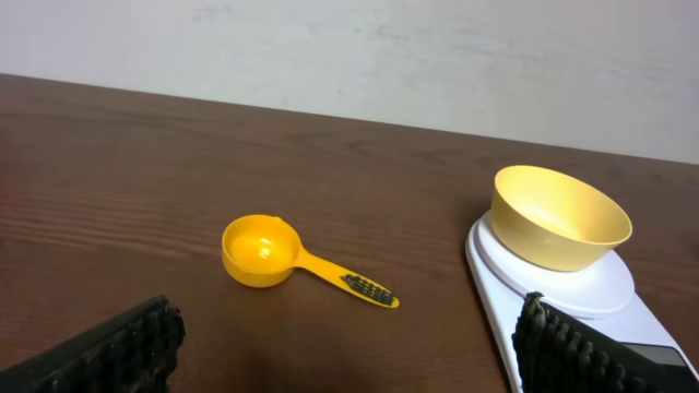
In the camera image, does the yellow scoop at [265, 251] fail to be on the gripper's left? -> no
To slip past the white scale at [591, 294] without contact, should the gripper travel along the right or left part of the frame? -> left
